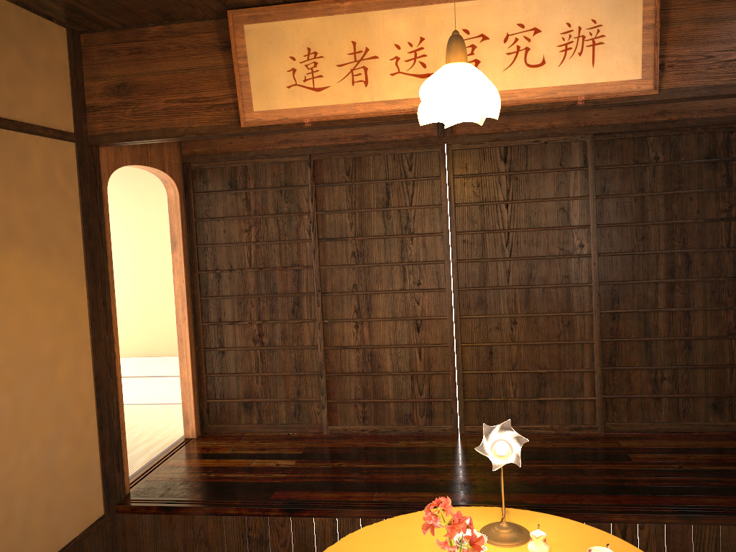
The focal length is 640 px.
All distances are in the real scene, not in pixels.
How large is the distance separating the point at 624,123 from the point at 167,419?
13.4ft

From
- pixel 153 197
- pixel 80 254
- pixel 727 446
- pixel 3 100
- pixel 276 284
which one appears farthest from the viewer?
pixel 153 197

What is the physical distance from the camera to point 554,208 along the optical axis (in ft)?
13.9

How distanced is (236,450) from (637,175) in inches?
128

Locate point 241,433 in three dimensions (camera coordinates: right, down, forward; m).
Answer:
(-0.94, 1.30, 4.70)

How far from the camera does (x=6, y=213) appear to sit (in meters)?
2.83

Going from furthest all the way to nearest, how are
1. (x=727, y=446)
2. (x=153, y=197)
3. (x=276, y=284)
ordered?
(x=153, y=197) → (x=276, y=284) → (x=727, y=446)

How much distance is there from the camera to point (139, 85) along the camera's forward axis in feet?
11.1

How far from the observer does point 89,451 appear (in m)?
3.35

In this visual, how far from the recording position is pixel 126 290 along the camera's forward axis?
25.8 feet

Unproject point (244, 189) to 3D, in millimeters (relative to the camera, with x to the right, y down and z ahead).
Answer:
(-888, -491, 4592)

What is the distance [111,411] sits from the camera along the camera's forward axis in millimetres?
3555

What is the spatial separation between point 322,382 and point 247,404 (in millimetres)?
617

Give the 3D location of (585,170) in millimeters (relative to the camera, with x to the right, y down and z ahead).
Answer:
(1433, -572, 4198)

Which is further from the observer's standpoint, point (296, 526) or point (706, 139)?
point (706, 139)

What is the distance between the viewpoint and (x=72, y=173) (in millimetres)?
3321

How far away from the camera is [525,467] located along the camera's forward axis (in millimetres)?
3781

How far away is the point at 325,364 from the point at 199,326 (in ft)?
3.24

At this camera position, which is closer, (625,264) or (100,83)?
(100,83)

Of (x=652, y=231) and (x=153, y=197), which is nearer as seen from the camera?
(x=652, y=231)

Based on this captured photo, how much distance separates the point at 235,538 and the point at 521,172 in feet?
9.31

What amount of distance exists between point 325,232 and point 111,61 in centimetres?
176

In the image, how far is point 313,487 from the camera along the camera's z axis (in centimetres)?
365
